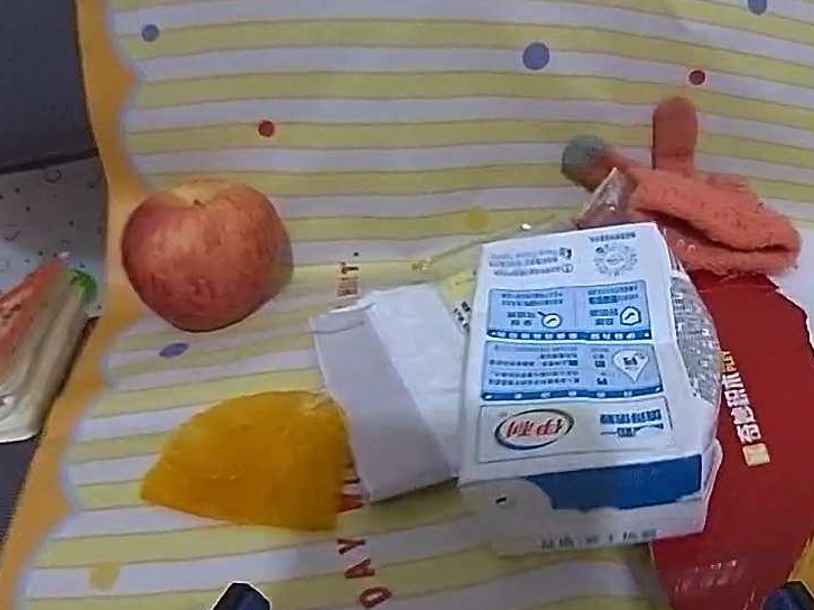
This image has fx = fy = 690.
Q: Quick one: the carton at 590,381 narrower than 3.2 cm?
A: No
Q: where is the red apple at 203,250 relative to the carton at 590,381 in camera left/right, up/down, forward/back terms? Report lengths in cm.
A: 15.8 cm left, 6.2 cm up, 7.9 cm forward
